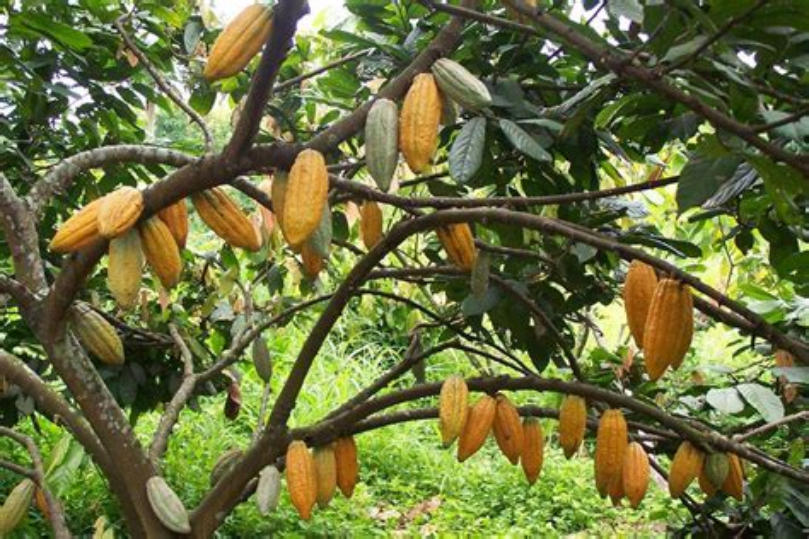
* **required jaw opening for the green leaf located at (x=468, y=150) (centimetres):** 6.1
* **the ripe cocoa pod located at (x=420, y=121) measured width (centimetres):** 7.0
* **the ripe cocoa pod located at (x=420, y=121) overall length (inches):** 7.2
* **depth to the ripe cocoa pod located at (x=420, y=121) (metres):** 2.694
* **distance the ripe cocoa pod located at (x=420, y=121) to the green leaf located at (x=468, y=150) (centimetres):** 24.5
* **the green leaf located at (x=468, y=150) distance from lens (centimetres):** 291.6
